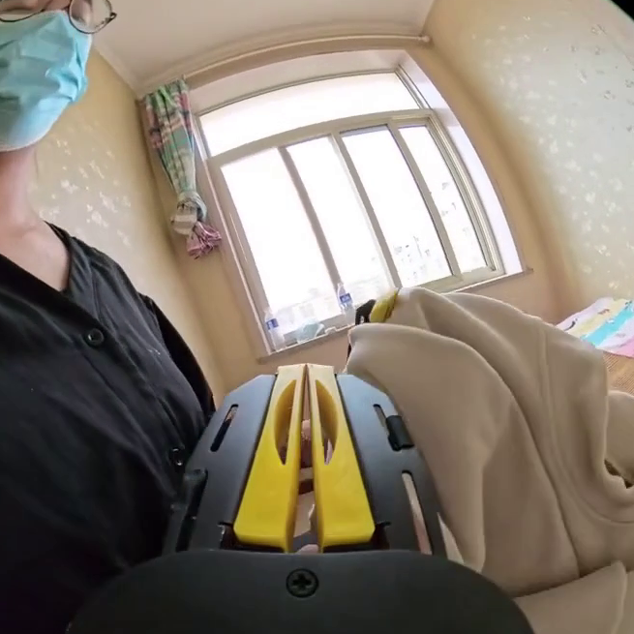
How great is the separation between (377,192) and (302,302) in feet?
3.168

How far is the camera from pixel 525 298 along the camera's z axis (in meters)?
1.624

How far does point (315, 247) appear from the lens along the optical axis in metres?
1.842

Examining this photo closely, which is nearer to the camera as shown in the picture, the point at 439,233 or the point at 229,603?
the point at 229,603

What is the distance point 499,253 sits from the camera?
1.811 m

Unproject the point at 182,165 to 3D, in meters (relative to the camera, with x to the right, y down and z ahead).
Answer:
(-0.773, -0.945, 1.420)

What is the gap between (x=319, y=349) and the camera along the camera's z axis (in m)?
1.758

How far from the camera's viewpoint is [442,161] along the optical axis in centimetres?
193.5

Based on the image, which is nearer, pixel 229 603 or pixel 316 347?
pixel 229 603

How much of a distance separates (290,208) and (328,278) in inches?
21.75

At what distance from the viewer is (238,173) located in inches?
72.03

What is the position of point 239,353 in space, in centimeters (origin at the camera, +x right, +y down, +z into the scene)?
(-51.8, 23.4, 176.4)

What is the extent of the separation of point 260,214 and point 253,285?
50.2 centimetres

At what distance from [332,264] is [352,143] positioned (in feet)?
3.260

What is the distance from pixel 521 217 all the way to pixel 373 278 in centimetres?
123.2

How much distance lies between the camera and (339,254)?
6.058ft

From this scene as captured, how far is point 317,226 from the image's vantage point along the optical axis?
184.0 centimetres

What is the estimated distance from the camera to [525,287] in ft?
5.352

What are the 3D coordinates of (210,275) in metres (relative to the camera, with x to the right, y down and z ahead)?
(-0.686, -0.290, 1.712)

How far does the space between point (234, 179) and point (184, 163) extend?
0.448 meters

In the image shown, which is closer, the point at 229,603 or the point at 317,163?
the point at 229,603
